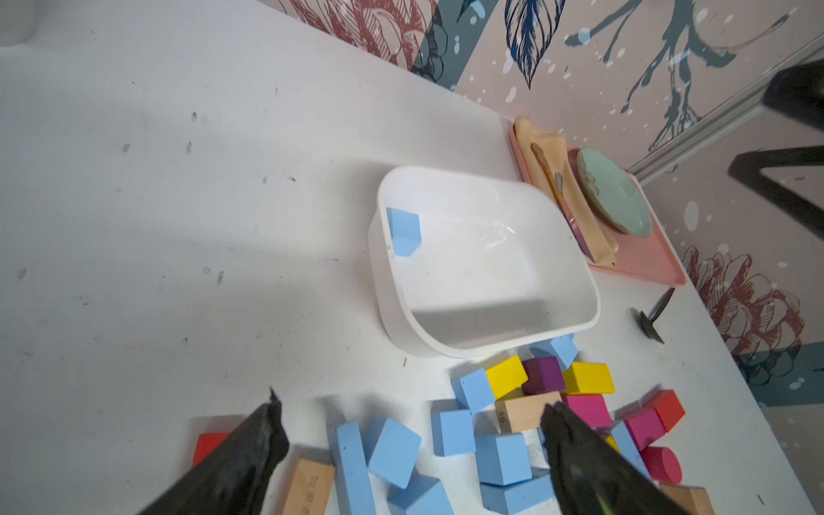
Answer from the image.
how far away is the red block seen at (665, 403) from the camera in this shot
Round it.
roughly 36 cm
From where the camera stands, is the white dish or the blue cube seen at (453, 433) closer?
the blue cube
How wide is the blue cube seen at (453, 433) where the fingers would close on it? Round it.
roughly 3 cm
Checking: how far is the plain wooden block seen at (313, 476) from the blue cube seen at (453, 433)? Round it.
roughly 11 cm
How far back from the lens is the plain wooden block seen at (313, 476)? Round it.
roughly 18 cm
